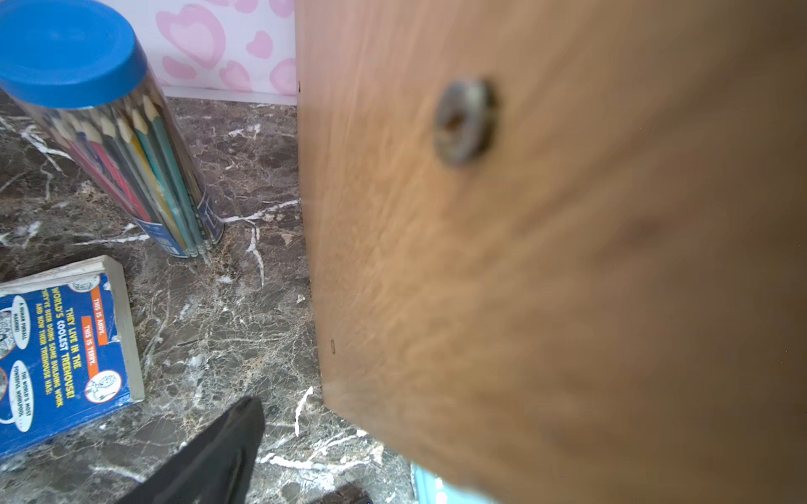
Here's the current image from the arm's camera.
fingers to the blue book at (71, 375) how far
Measure in centimetres. Round it.

Around 30 centimetres, I'd say.

What lateral and vertical jog brings the TCP onto the line toward the blue lid at (71, 53) (centimetres)? Round it.

Adjust 17 centimetres to the left and 11 centimetres up.

Along the gripper's forward direction, how far do the fingertips have left to the blue lid at (71, 53) (centimetres)? Round it.

Around 11 centimetres to go.

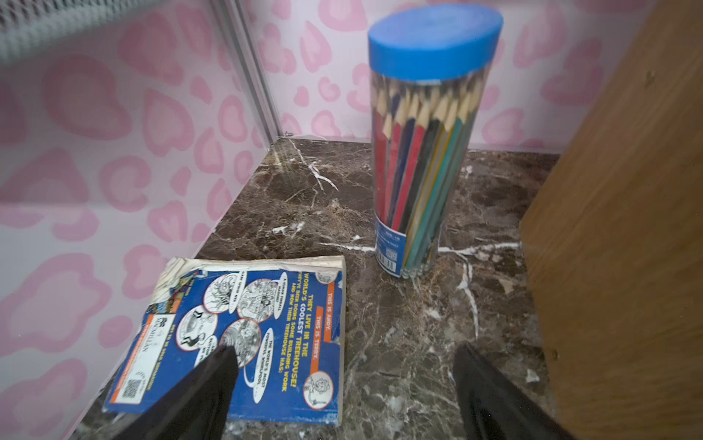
fingers to the blue lid how far
Measure in centimetres. Round it.

Around 14 centimetres, I'd say.

Along the gripper's forward direction, how far do the fingertips have left to the blue book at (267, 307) (centimetres)? Round it.

Around 11 centimetres to go.

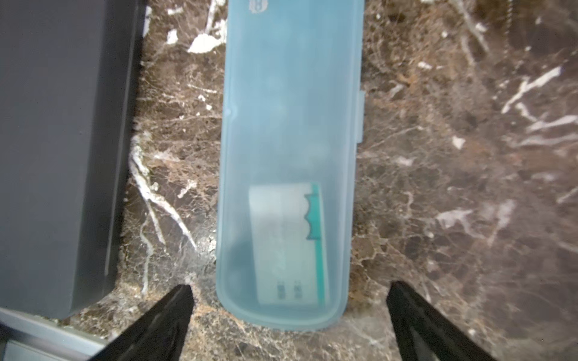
fingers to the blue lid how far
Measure in centimetres. Round it.

Around 9 centimetres, I'd say.

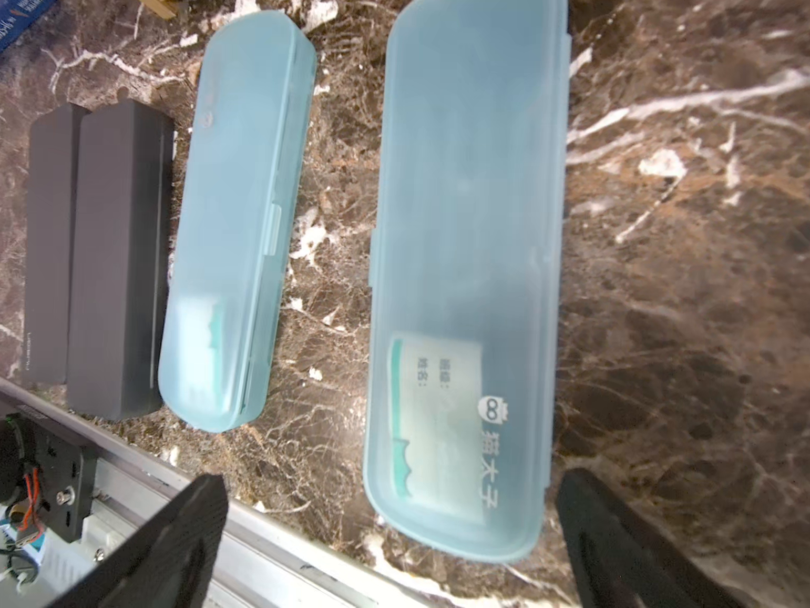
fingers to the black case at (124, 159) how far
Measure in centimetres. Round it.

Around 25 centimetres, I'd say.

